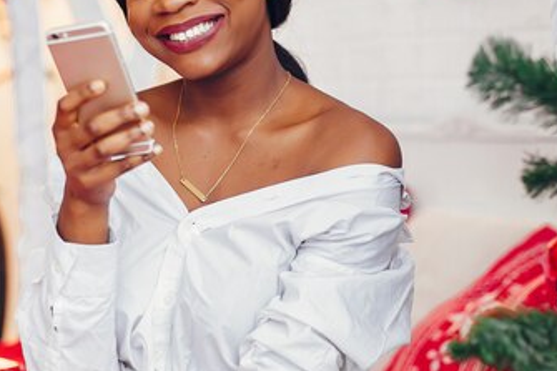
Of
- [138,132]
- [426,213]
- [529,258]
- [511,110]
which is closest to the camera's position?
[511,110]

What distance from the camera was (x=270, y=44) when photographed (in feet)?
5.41

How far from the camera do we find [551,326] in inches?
39.6

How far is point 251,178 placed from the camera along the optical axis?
1585 millimetres

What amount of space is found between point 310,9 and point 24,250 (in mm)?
1084

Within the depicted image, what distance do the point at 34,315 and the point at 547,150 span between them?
1.56 metres

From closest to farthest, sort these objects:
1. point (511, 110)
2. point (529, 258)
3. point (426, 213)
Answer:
point (511, 110), point (529, 258), point (426, 213)

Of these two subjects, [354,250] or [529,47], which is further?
[529,47]

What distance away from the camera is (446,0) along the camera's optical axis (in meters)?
3.14

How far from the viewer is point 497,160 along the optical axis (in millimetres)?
3030

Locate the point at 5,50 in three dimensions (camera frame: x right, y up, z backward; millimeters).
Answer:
(-1141, 564, -5312)

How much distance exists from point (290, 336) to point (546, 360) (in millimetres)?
505

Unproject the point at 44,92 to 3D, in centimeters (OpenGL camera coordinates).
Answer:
(-59, 23, -319)

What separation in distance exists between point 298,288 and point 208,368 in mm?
158

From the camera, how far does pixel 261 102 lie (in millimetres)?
1648

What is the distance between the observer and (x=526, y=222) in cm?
280

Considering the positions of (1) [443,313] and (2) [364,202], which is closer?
(2) [364,202]

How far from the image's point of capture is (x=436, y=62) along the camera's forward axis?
319 cm

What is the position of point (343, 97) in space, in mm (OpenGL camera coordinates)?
(183, 249, -3572)

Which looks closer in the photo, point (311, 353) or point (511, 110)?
point (511, 110)

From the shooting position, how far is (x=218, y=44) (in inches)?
60.9

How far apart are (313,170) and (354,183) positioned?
0.21 feet

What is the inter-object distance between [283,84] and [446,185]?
1582 mm
